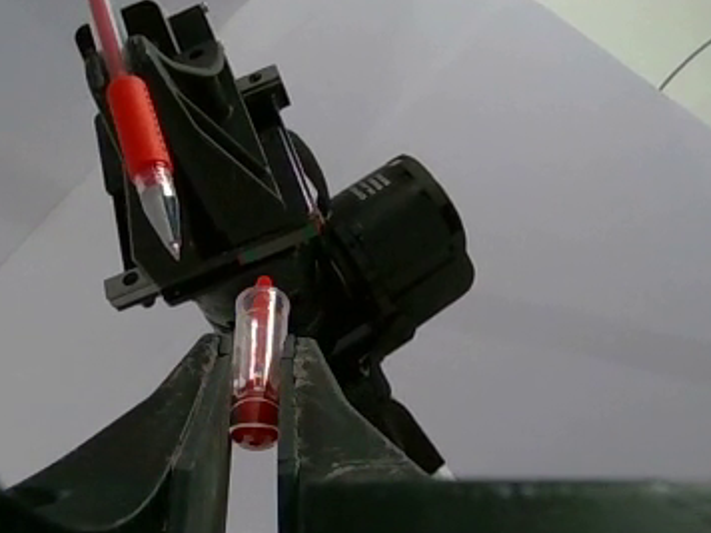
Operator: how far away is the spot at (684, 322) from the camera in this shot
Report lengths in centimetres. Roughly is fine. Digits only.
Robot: 89
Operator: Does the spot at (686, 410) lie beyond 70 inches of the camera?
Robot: no
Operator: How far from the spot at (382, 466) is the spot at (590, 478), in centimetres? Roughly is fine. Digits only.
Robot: 85
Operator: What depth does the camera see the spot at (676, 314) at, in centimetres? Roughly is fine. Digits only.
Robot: 89
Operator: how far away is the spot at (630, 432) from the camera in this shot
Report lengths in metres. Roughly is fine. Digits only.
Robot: 0.87
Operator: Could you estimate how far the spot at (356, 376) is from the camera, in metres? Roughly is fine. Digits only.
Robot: 0.36
